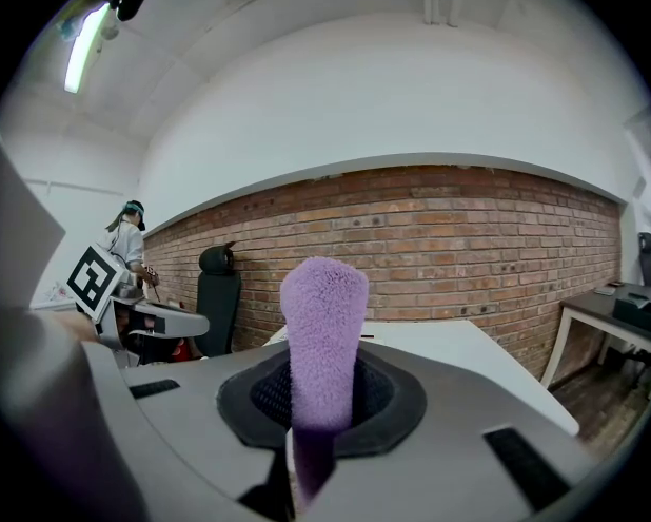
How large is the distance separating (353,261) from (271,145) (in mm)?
695

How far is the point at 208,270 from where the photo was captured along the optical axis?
793mm

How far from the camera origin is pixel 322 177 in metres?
0.736

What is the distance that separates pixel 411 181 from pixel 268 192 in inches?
29.33

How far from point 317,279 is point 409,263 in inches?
26.42

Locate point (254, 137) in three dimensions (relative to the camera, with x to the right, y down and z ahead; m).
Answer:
(-0.385, -0.667, 0.688)

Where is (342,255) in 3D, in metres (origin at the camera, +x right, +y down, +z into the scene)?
(0.080, -0.024, 0.722)

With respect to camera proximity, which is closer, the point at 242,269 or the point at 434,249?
the point at 434,249

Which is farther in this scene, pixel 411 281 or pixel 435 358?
pixel 411 281

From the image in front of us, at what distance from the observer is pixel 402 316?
2.128 feet

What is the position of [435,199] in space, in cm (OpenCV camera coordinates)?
(48.2, -26.6, 58.9)

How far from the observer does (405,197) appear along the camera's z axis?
629 mm

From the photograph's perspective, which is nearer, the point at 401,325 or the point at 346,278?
the point at 346,278

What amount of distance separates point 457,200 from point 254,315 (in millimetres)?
1226

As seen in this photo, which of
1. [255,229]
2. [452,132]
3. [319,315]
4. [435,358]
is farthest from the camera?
[255,229]

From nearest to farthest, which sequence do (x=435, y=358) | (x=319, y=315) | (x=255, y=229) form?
(x=319, y=315)
(x=435, y=358)
(x=255, y=229)

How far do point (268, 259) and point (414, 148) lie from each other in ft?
2.820

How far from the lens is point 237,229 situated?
0.913 metres

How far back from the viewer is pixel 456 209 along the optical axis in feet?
1.844

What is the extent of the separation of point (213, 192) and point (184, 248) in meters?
0.727

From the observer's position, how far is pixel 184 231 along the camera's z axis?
1.125 metres

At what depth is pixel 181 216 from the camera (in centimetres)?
100.6

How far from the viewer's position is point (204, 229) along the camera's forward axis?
102.3 cm
